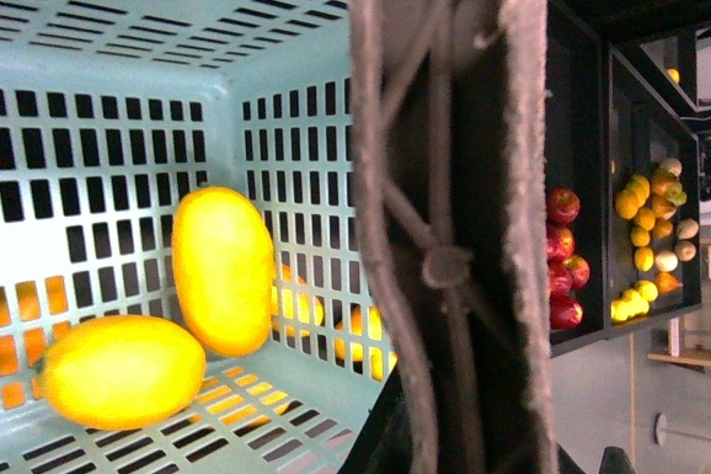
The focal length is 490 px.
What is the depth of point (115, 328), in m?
0.255
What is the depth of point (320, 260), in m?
0.304
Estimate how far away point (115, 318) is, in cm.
26.2
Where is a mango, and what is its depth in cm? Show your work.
Position in the image: (223, 269)
Endpoints: (223, 187), (223, 355)
Apparent size = 355 - 187 = 168 px
Physical size: about 10.1 cm
Distance = focal length * physical size / apparent size = 490 * 10.1 / 168 = 29.5 cm
